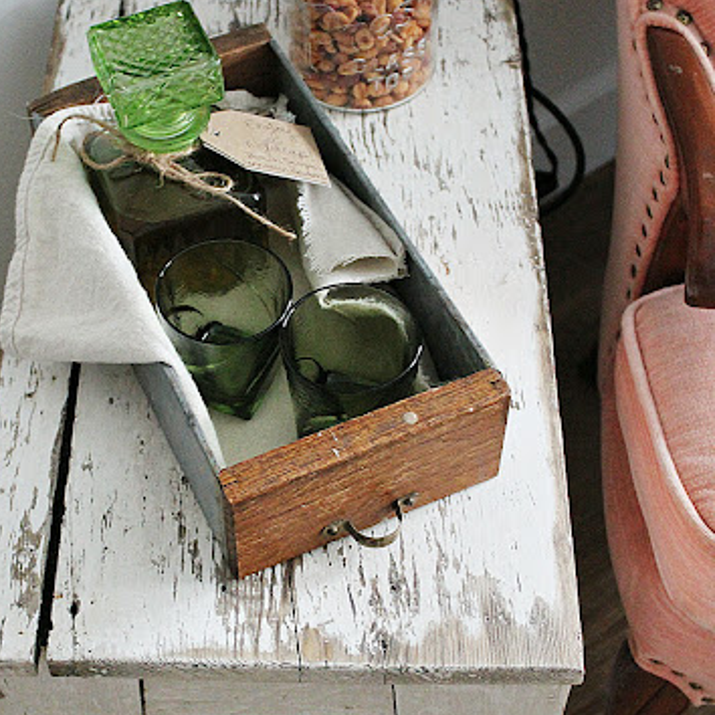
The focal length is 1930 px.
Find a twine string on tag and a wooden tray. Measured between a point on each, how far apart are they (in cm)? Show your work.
Twine string on tag: pixel (166, 168), depth ≈ 111.7 cm
Wooden tray: pixel (356, 447), depth ≈ 102.7 cm
Gap in the image plane ≈ 19.1 cm
Depth gap = 111.7 − 102.7 = 9.0 cm
Distance = √(gap in the image plane² + depth gap²) = √(19.1² + 9.0²) = 21.1 cm
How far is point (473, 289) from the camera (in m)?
1.194
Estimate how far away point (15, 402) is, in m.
1.159
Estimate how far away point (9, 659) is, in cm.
105.4
